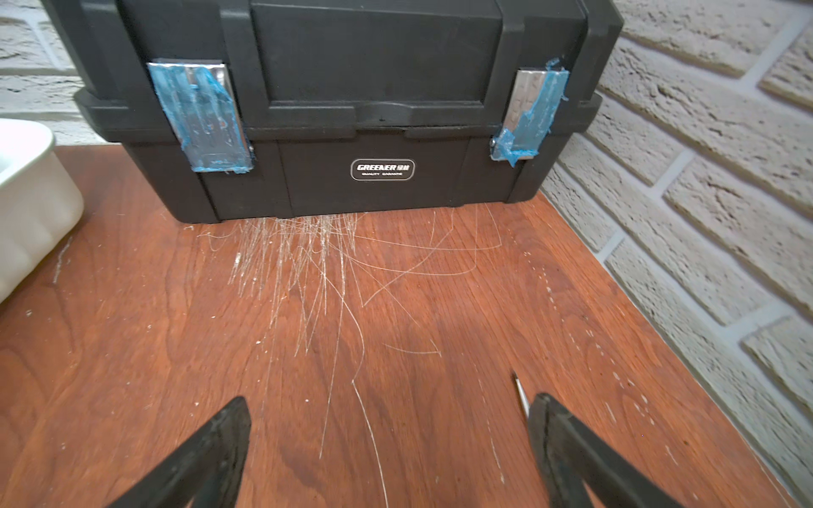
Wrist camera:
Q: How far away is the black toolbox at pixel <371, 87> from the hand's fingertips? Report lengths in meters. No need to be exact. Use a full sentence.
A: The separation between the fingertips and the black toolbox at pixel <371, 87> measures 0.19 meters.
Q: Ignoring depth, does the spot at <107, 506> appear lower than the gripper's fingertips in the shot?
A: Yes.
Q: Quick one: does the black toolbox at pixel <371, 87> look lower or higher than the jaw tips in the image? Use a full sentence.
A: The black toolbox at pixel <371, 87> is higher in the image.
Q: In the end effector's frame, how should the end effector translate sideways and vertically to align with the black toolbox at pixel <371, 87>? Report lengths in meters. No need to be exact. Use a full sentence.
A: The alignment correction needed for the black toolbox at pixel <371, 87> in the gripper's frame is 0.02 meters left and 0.09 meters up.
